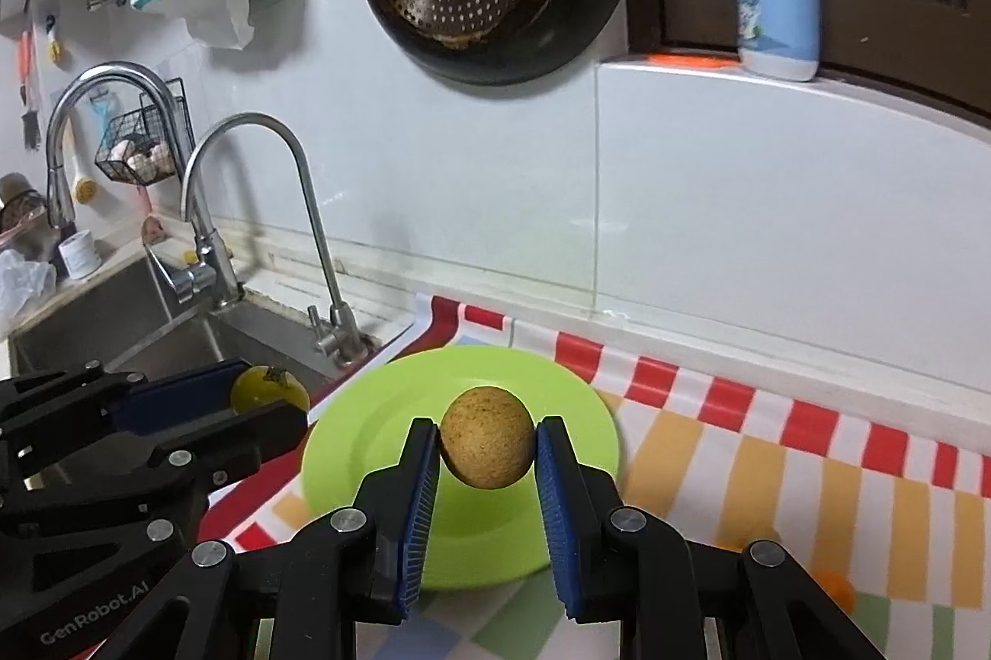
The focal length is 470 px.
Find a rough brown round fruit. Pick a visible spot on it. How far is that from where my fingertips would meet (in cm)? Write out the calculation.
Where the fingertips would meet: pixel (490, 435), depth ≈ 12.9 cm
Rough brown round fruit: pixel (488, 447), depth ≈ 10.8 cm
Ahead = object depth - fingertip depth = 10.8 - 12.9 = -2.1 cm
Right of the fingertips ≈ -0.1 cm
Down from the fingertips ≈ -0.3 cm
Straight-line distance = √(ahead² + right² + down²) = √((-2.1)² + (-0.1)² + (-0.3)²) = 2.1 cm
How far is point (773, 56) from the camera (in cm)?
22.7
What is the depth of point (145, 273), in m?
0.806
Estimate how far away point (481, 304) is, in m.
0.437
